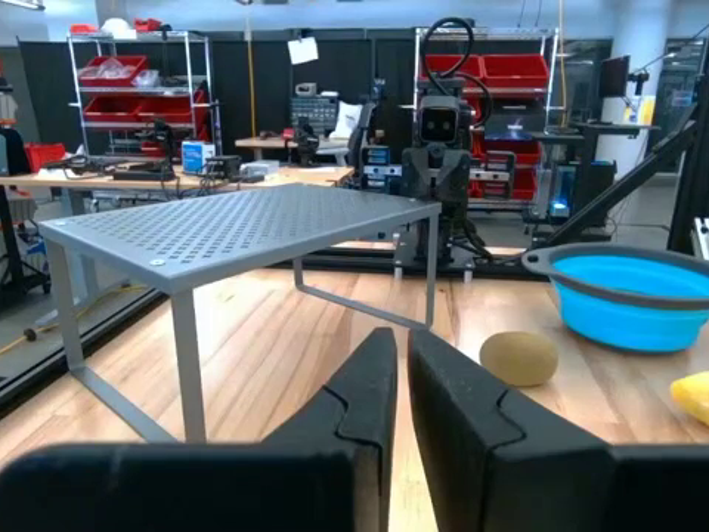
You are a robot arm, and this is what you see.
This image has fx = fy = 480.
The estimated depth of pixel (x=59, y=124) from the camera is 186.4 in.
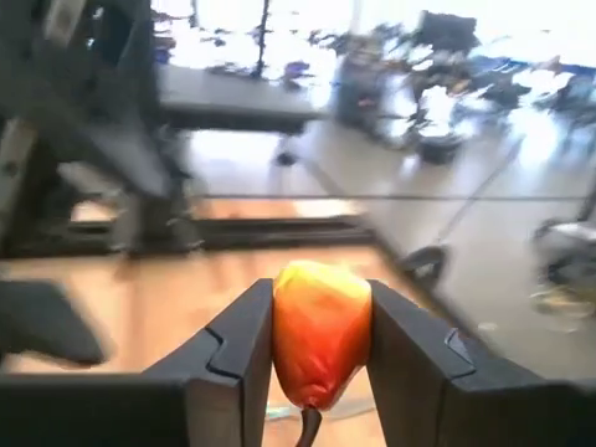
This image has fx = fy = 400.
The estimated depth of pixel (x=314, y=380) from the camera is 3.4 in.
